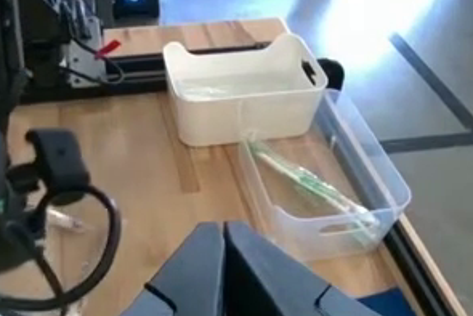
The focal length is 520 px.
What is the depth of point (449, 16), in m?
2.685
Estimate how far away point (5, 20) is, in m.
0.266
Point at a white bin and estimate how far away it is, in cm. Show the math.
Location: (271, 77)
Endpoints: (171, 96), (326, 78)
Span in the image = sqrt((326 - 171)**2 + (96 - 78)**2) = 156 px
True span ~ 20.3 cm
Depth = focal length * true span / span in the image = 520 * 20.3 / 156 = 67.7 cm
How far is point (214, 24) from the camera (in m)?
0.912
